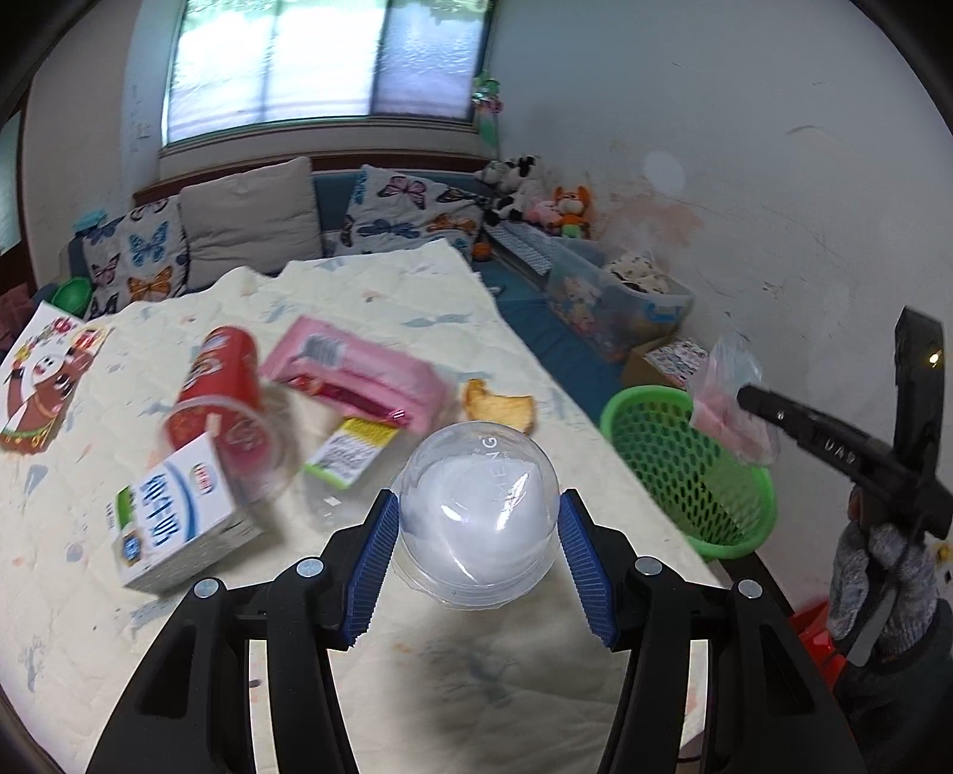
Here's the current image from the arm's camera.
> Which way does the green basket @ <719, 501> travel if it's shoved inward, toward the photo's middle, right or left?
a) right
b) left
b
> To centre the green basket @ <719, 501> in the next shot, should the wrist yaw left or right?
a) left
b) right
b
